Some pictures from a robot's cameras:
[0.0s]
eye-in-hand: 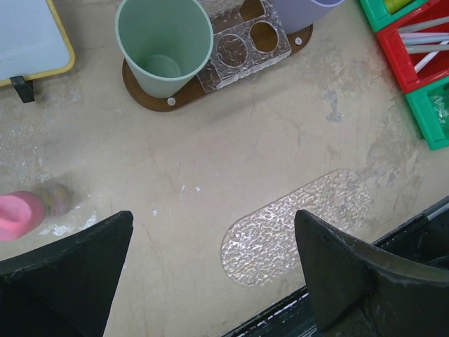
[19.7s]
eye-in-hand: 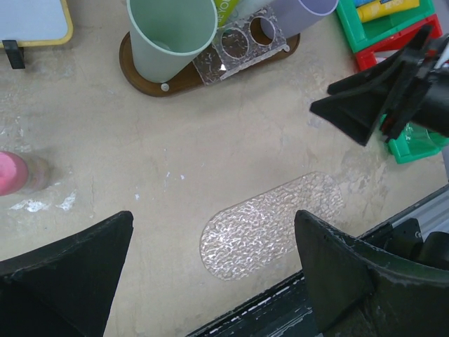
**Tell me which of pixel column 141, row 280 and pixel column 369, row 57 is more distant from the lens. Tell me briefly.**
The more distant is pixel column 369, row 57.

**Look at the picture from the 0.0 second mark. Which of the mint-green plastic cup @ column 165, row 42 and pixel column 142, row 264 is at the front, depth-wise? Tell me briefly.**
The mint-green plastic cup @ column 165, row 42, by the look of it.

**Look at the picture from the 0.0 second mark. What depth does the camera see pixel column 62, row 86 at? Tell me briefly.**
Roughly 359 millimeters from the viewpoint.

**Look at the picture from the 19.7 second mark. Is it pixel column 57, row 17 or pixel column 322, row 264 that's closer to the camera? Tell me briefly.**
Pixel column 322, row 264 is closer to the camera.

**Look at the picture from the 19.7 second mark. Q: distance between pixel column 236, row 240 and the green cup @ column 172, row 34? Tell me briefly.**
It comes to 317 millimeters.

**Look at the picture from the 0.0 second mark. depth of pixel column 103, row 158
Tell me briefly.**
375 millimeters.

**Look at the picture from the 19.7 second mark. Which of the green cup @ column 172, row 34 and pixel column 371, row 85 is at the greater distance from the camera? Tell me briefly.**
The more distant is the green cup @ column 172, row 34.

